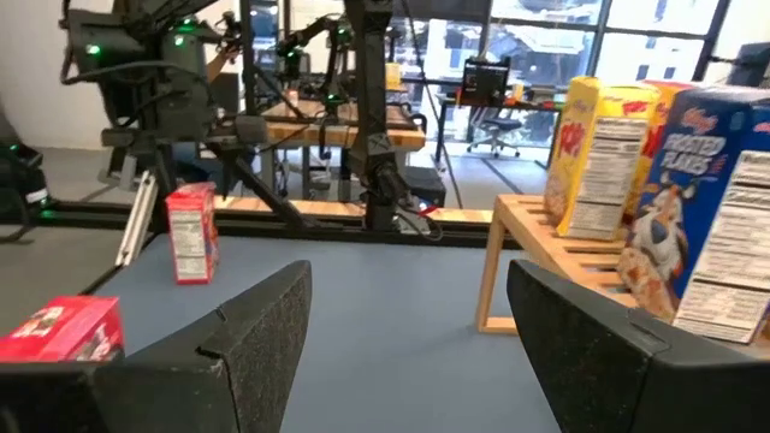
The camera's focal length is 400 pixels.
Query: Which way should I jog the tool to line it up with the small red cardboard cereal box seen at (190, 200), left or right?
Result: left
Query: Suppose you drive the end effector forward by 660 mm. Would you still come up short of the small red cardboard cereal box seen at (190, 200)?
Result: no
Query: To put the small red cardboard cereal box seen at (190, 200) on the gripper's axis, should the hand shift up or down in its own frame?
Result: down
